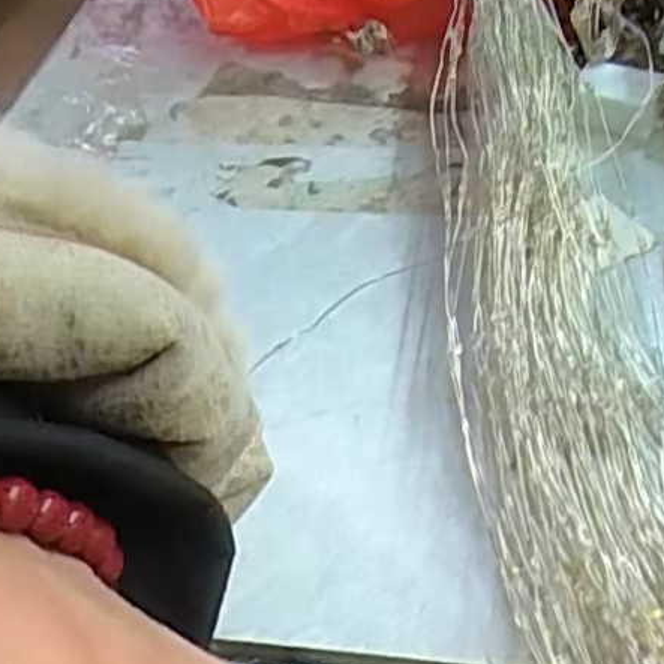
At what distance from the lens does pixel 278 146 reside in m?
0.28

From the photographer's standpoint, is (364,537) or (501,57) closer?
(364,537)

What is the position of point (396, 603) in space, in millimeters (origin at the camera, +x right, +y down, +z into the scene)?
(13, 52, 183)

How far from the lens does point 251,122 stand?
0.29 m

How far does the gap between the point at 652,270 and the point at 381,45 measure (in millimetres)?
114

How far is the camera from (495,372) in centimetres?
18.8

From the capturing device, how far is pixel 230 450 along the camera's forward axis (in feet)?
0.51

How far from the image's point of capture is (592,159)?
0.24 m

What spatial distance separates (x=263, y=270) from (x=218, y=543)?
11.9cm

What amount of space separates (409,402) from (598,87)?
0.356ft

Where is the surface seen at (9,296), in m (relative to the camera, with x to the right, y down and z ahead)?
(-0.042, -0.005, 0.125)

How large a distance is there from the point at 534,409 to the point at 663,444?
0.102ft

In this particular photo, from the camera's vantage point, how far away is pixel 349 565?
190 mm

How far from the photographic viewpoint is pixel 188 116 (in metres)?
0.30

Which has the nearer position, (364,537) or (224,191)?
(364,537)

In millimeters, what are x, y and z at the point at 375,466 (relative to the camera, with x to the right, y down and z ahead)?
(10, 29, 204)

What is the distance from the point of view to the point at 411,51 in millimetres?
302

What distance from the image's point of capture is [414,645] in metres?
0.18

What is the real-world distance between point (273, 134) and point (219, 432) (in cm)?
16.1

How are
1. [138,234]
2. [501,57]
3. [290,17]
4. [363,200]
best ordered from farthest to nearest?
[290,17], [363,200], [501,57], [138,234]

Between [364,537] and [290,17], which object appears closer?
[364,537]

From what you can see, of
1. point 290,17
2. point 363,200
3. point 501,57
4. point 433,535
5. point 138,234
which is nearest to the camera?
point 138,234
